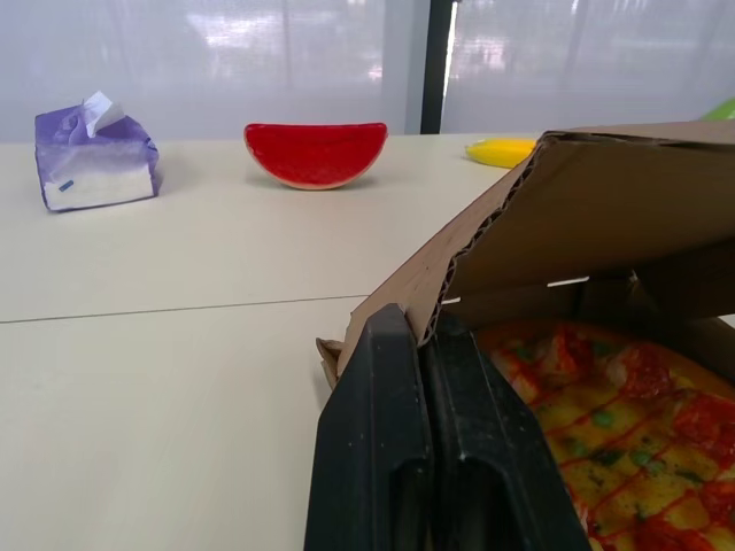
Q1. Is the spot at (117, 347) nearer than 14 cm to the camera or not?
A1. no

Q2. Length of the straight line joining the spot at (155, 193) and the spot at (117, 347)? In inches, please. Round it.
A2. 9

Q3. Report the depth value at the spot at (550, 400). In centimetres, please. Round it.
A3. 22

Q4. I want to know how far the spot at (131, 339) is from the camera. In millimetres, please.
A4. 271

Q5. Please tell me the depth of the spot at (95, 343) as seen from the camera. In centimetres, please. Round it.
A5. 27

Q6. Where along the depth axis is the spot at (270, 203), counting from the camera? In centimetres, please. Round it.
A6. 45

